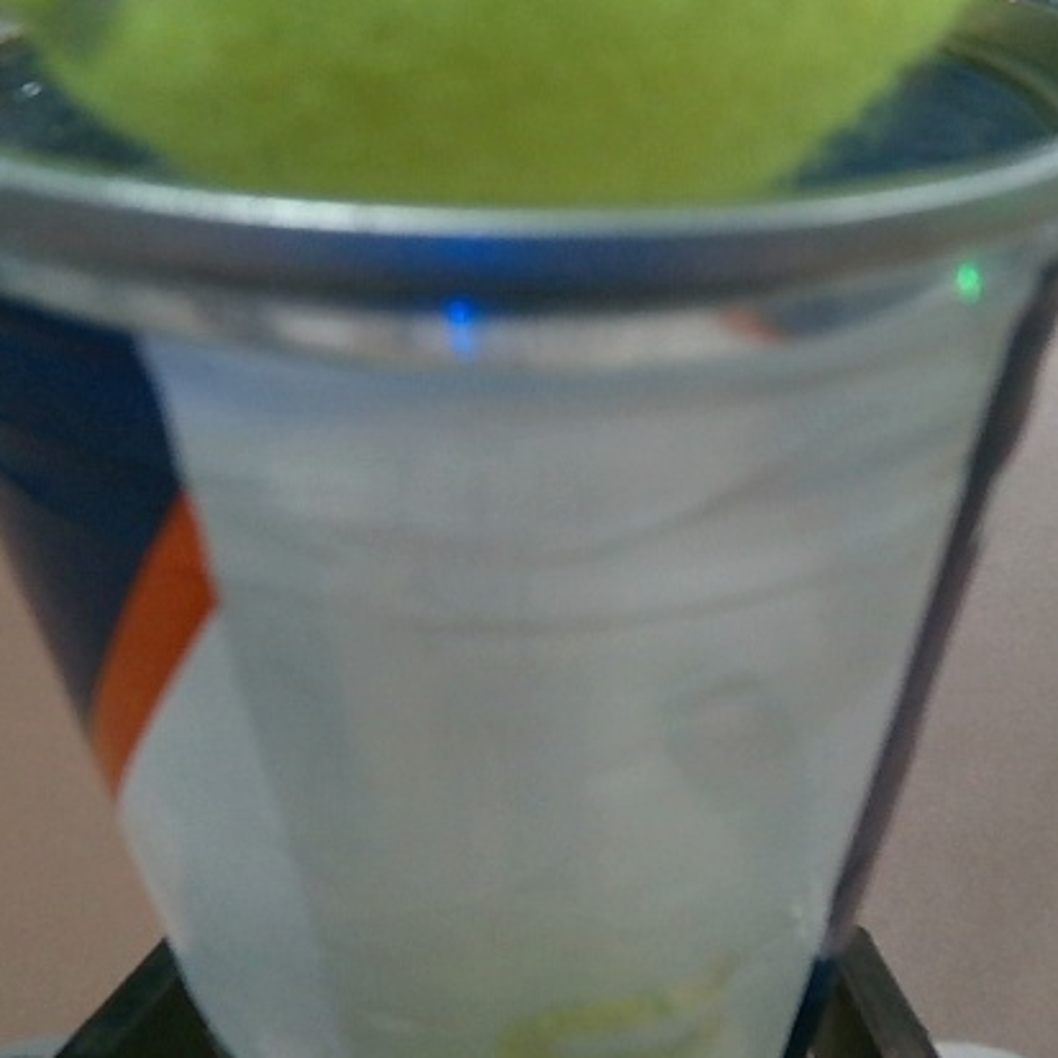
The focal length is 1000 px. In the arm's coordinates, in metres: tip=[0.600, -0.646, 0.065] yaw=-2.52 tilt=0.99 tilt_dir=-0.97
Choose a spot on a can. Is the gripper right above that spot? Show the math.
Can: at (526, 754)
Going straight down, the gripper lands at: (522, 983)
Offset right in the image ≈ 0.004 m
Offset up in the image ≈ -0.017 m (measured parallel to the ground, though from here the point appears above the landing spot)
Image right, in the arm's axes = (cos(yaw), sin(yaw)) = (cos(-2.52), sin(-2.52)) = (-0.813, -0.582)
Image up, in the arm's axes = (-sin(yaw), cos(yaw)) = (0.582, -0.813)
Move = offset right × image right + offset up × image up = 0.004 × (-0.813, -0.582) + (-0.017) × (0.582, -0.813) = (-0.013, 0.011) m
New position = tip + move = (0.600, -0.646) + (-0.013, 0.011) = (0.587, -0.635) m
Distance to move = √((-0.013)² + 0.011²) = 0.017 m
Lined up (within 0.02 m)? 0.017 < 0.02, so yes
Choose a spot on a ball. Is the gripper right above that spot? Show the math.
Ball: at (503, 73)
Going straight down, the gripper lands at: (522, 983)
Offset right in the image ≈ -0.006 m
Offset up in the image ≈ 0.130 m
Image right, in the arm's axes = (cos(yaw), sin(yaw)) = (cos(-2.52), sin(-2.52)) = (-0.813, -0.582)
Image up, in the arm's axes = (-sin(yaw), cos(yaw)) = (0.582, -0.813)
Move = offset right × image right + offset up × image up = -0.006 × (-0.813, -0.582) + 0.130 × (0.582, -0.813) = (0.081, -0.102) m
New position = tip + move = (0.600, -0.646) + (0.081, -0.102) = (0.681, -0.748) m
Distance to move = √(0.081² + (-0.102)²) = 0.130 m
Lined up (within 0.02 m)? 0.130 ≥ 0.02, so no
